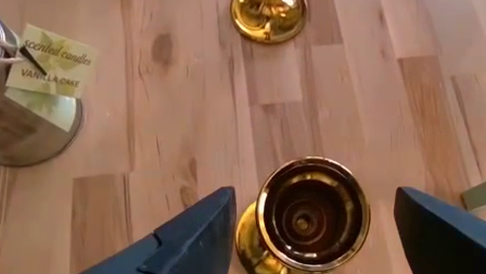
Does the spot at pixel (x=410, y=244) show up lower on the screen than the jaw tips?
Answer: Yes
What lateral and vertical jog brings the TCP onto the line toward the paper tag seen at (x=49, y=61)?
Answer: Left by 15.1 cm; up by 2.6 cm
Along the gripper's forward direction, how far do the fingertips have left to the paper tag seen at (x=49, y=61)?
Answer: Roughly 11.0 cm
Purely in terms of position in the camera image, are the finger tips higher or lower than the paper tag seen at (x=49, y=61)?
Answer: Lower
